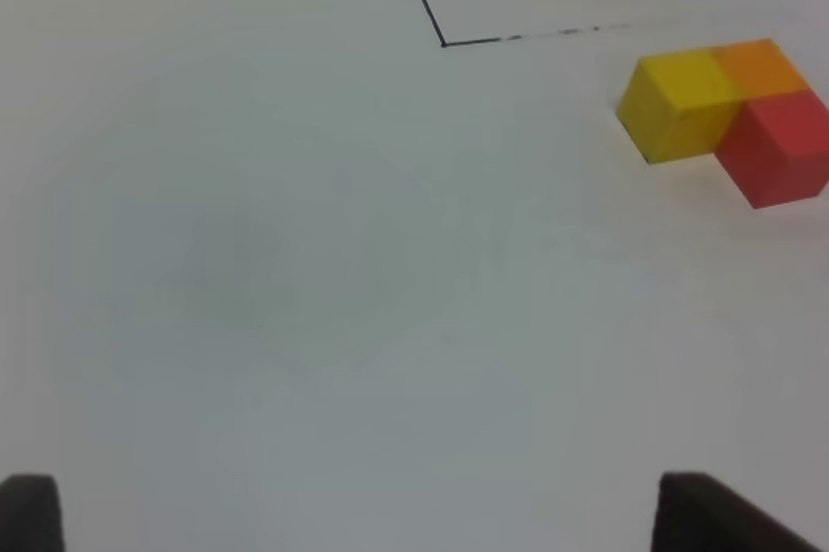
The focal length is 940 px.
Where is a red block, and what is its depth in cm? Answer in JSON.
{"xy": [772, 152], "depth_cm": 45.2}
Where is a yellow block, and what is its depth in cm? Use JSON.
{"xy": [679, 107], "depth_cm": 45.9}
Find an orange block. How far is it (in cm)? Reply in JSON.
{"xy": [758, 67], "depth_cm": 47.6}
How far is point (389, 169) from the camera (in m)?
0.47
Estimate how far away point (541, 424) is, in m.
0.40
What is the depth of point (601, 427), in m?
0.40
